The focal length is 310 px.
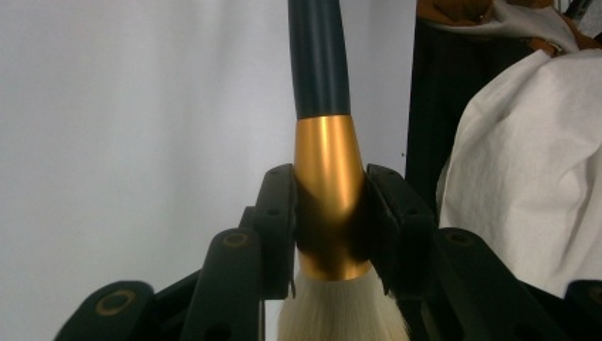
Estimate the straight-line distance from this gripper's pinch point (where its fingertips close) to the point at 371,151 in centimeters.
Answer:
8.9

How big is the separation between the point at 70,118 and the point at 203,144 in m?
0.074

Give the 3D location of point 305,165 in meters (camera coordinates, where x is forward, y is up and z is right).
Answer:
(0.079, 0.001, 0.001)

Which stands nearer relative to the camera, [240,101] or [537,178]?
[240,101]

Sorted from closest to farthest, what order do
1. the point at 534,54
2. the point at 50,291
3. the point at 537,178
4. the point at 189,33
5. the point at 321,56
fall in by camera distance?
the point at 321,56 < the point at 50,291 < the point at 189,33 < the point at 537,178 < the point at 534,54

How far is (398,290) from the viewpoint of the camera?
0.225ft

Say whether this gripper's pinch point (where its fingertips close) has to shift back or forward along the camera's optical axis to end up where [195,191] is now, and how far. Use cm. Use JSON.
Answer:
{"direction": "forward", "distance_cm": 6.2}

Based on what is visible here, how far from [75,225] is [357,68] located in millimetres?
189

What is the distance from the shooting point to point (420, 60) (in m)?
0.297

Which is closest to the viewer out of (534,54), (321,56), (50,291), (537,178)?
(321,56)

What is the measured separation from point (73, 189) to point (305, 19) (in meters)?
0.162

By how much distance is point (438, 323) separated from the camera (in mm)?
60

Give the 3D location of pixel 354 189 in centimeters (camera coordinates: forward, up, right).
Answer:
(7.8, -0.5, 1.3)

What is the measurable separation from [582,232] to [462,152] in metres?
0.100

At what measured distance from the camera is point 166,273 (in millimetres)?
167

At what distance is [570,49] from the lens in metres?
0.295

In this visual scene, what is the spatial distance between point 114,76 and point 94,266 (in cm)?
10.7

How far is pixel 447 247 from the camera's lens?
0.062 metres

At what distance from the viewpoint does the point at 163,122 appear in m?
0.179

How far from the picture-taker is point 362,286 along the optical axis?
0.078 metres

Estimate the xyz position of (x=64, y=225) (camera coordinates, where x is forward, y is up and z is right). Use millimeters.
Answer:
(163, -29, -127)

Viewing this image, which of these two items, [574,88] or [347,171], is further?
[574,88]

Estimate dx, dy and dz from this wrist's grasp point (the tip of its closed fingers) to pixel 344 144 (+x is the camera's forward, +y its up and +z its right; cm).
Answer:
(-3.5, 1.4, 0.1)

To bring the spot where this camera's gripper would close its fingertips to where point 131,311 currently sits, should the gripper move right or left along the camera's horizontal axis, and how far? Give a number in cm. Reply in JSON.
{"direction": "left", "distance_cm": 3.9}

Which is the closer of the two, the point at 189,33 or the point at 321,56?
the point at 321,56

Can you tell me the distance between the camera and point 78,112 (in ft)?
0.566

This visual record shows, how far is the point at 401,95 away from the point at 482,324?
6.98 inches
